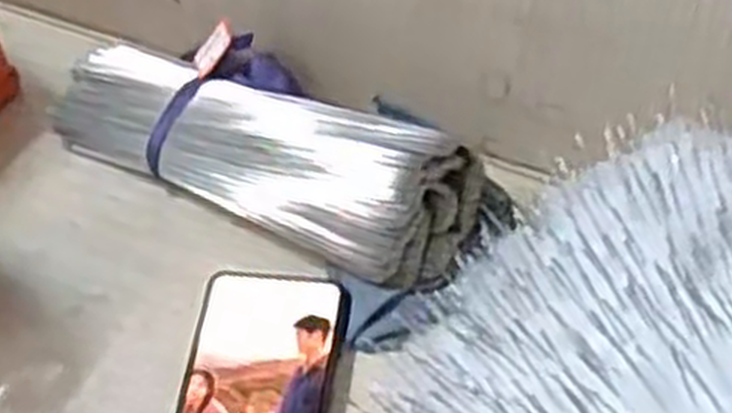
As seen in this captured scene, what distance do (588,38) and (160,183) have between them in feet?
0.872

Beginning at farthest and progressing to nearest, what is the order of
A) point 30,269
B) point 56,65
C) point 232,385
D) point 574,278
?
point 56,65 → point 30,269 → point 232,385 → point 574,278

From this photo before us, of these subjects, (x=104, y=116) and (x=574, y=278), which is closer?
(x=574, y=278)

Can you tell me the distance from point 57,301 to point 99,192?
0.258 ft

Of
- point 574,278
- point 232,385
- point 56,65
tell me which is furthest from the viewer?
point 56,65

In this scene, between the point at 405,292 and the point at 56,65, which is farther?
the point at 56,65

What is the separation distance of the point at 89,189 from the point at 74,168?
0.068 feet

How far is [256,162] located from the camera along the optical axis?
0.647 meters

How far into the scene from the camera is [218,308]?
0.590 m

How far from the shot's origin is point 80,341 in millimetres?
594

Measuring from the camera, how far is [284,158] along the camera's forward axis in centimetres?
64.5

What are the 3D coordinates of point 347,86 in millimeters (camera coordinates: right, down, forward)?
(-12, -75, 690)

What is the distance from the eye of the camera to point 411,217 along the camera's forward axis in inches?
23.14

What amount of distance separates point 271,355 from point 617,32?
0.803 feet

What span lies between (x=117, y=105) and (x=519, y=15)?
0.809 ft

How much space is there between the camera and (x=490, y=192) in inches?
24.29

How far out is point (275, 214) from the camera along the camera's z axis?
64.4 centimetres

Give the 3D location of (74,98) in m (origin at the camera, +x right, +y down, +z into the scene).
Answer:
(-0.179, -0.067, 0.667)

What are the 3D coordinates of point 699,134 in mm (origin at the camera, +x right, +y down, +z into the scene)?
(154, -33, 517)

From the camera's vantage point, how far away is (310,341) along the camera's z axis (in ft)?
1.885

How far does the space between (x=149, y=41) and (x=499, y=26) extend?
262 millimetres

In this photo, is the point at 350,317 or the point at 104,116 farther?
the point at 104,116

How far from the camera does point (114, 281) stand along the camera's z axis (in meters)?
0.617
